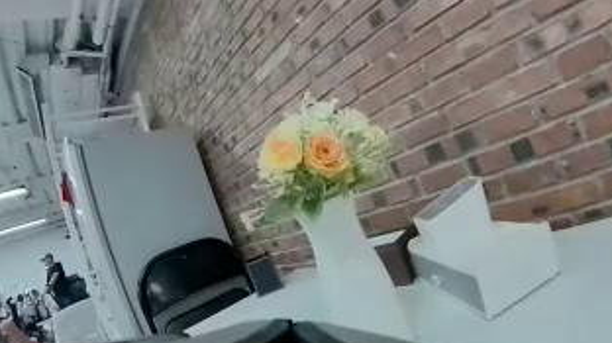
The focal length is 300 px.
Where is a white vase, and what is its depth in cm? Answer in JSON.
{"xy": [361, 296], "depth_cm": 33.2}
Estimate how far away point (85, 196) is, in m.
1.022
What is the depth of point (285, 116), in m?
0.994
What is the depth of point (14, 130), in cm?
282.7
